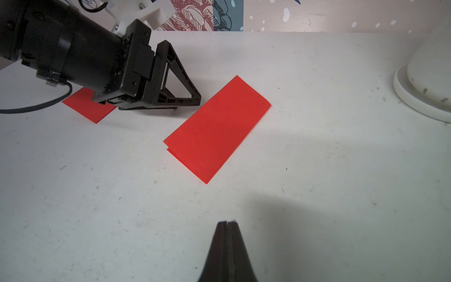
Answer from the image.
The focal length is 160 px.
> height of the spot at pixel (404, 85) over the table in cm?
1.7 cm
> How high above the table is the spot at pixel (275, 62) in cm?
0.0 cm
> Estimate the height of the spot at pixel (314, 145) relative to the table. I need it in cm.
0.0 cm
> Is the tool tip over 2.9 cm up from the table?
yes
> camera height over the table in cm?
17.1 cm
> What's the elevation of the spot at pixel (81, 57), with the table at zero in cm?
11.4 cm
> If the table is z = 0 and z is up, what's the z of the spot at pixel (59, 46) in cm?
12.5 cm
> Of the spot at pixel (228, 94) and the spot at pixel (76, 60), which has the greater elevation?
the spot at pixel (76, 60)
